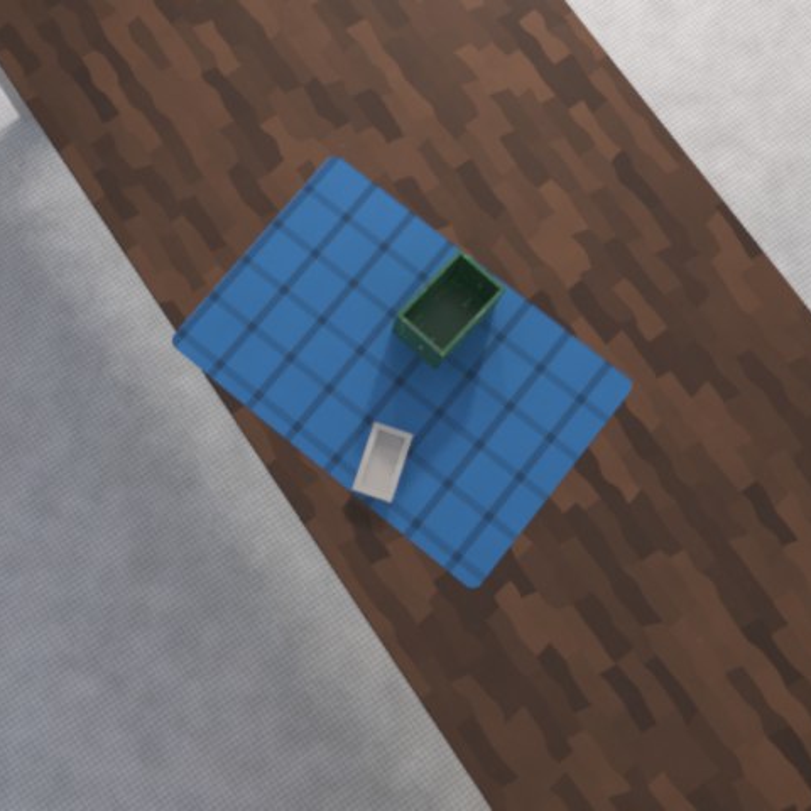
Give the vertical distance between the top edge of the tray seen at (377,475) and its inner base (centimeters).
0.8
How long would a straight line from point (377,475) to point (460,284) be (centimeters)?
23.3
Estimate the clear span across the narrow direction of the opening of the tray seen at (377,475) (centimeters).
3.0
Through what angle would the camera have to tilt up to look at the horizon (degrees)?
78
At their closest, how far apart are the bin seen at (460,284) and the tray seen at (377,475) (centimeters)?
7.8
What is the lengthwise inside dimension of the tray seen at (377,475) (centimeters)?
6.3
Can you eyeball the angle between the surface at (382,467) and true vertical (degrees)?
89
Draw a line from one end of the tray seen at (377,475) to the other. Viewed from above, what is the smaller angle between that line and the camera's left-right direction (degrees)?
72
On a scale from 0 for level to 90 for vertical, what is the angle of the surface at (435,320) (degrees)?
0
